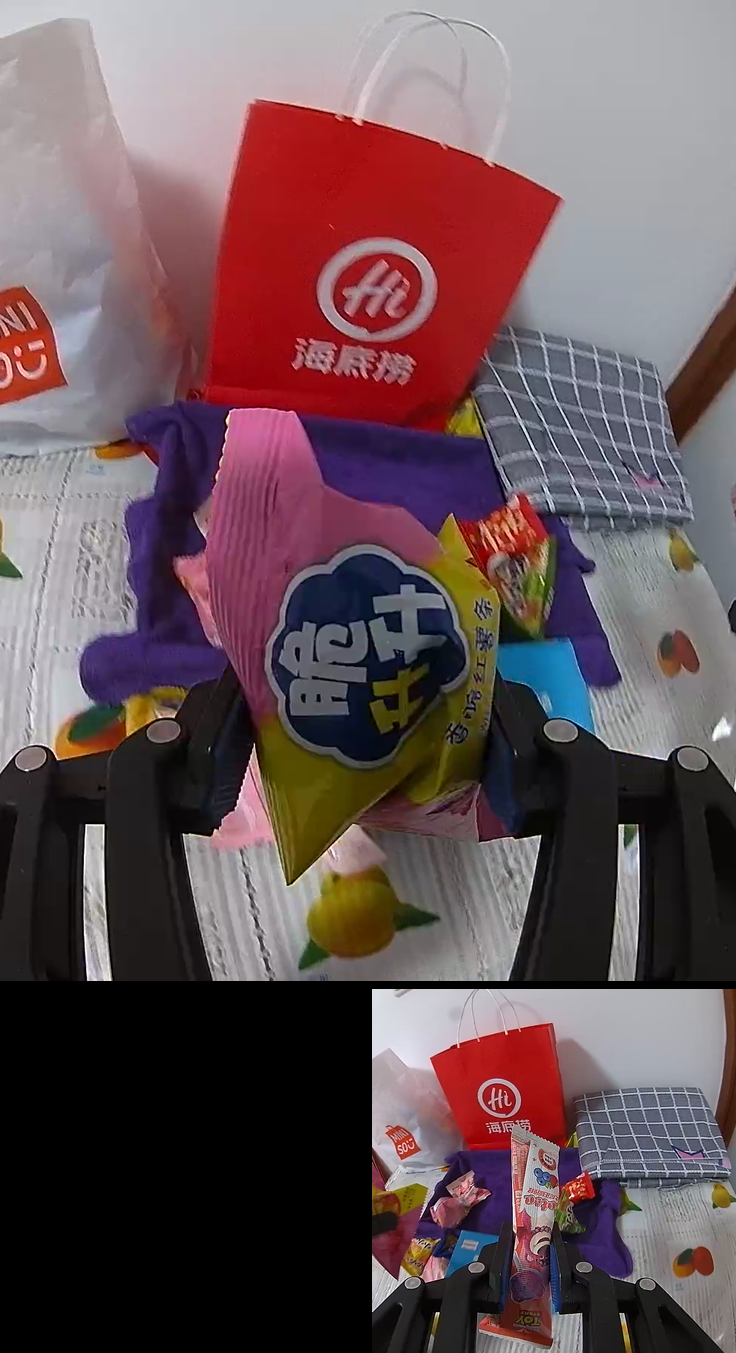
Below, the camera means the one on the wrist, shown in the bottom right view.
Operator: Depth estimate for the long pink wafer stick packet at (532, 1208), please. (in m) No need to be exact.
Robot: roughly 0.11 m
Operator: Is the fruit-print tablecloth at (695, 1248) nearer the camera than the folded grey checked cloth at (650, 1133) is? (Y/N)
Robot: Y
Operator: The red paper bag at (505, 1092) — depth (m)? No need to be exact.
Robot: roughly 0.36 m
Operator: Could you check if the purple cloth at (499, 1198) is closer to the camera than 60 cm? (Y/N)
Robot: Y
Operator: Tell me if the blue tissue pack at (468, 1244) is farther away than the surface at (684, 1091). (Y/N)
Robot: N
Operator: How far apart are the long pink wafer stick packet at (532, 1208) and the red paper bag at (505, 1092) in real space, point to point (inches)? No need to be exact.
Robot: roughly 12 in
